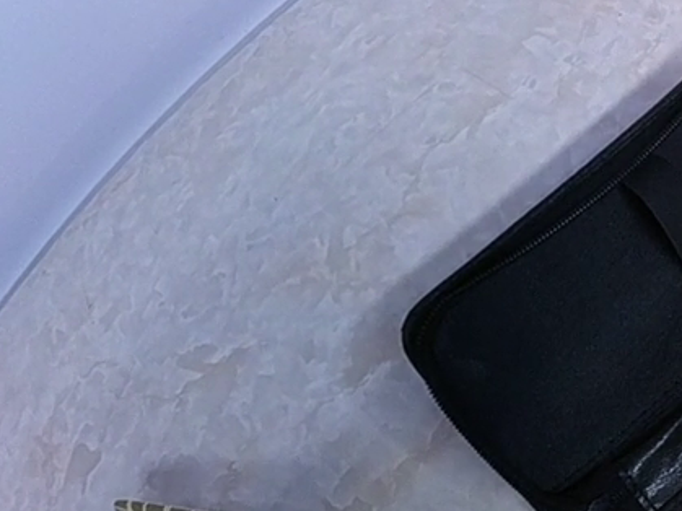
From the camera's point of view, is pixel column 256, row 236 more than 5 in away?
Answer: yes
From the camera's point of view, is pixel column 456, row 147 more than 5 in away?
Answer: yes
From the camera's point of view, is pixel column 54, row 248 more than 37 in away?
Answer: no
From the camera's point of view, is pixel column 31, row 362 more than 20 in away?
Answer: no
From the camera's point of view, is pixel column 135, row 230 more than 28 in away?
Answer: no
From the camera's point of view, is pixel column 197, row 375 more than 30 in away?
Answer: no
